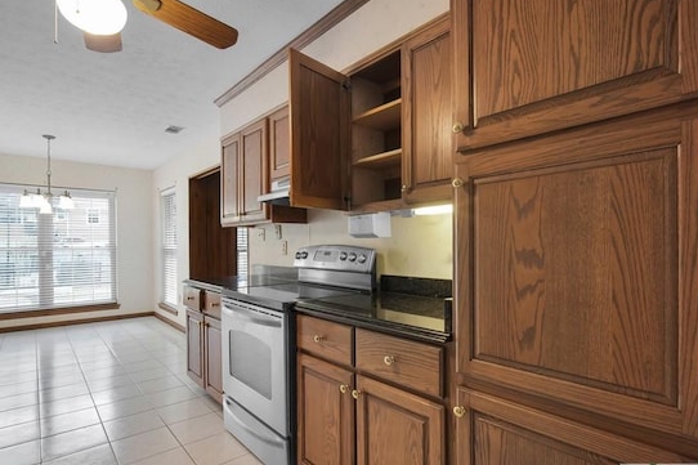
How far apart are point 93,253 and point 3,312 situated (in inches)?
54.2

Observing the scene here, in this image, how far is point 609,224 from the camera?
83 cm

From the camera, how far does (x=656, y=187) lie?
30.6 inches

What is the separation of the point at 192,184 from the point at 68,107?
1.67 metres

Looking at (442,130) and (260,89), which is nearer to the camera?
(442,130)

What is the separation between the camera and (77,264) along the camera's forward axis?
5730 millimetres

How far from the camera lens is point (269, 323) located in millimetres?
1879

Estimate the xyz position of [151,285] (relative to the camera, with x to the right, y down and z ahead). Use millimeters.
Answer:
(-3537, 950, 6366)

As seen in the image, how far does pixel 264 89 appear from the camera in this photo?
2.98 m

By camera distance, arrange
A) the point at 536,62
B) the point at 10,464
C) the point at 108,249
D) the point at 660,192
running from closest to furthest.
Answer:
the point at 660,192 → the point at 536,62 → the point at 10,464 → the point at 108,249

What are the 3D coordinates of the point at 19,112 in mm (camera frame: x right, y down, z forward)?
(-3294, -1194, 3590)

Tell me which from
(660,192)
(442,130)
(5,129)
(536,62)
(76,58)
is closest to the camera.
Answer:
(660,192)

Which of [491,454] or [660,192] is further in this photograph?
[491,454]

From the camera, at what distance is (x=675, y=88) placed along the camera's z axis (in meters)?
0.75

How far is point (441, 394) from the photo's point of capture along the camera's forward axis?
117 centimetres

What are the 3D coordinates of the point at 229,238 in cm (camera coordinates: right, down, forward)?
(-175, 10, 528)

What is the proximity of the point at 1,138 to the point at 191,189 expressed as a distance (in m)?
2.25

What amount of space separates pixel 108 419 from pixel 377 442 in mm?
2283

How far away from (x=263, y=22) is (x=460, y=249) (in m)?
2.06

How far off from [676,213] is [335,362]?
4.07ft

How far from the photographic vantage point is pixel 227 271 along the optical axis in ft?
17.2

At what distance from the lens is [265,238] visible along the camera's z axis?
10.8ft

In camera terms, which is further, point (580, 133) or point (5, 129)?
point (5, 129)
